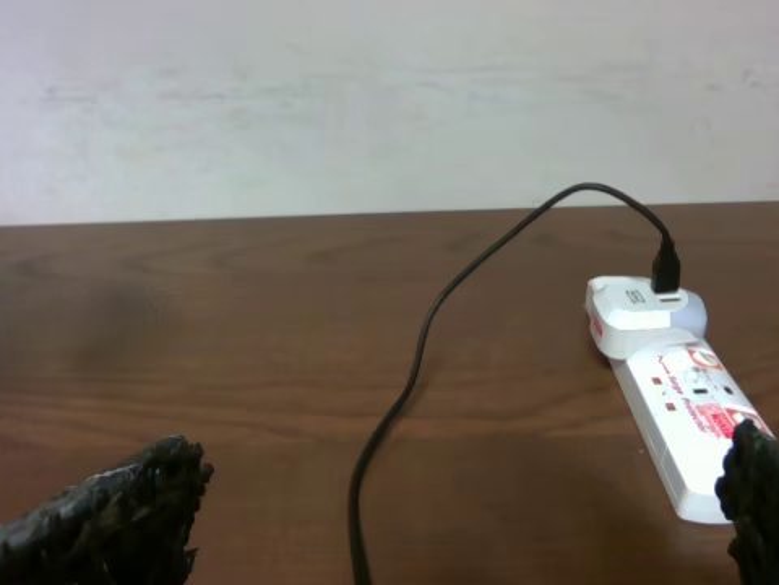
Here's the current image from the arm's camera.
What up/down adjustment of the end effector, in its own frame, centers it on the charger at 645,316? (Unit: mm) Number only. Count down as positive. 79
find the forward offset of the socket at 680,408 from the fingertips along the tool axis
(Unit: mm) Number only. 174
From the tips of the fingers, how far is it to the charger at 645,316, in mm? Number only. 262
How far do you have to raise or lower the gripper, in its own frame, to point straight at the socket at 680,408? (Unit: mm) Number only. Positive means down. 115
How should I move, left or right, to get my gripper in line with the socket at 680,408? right
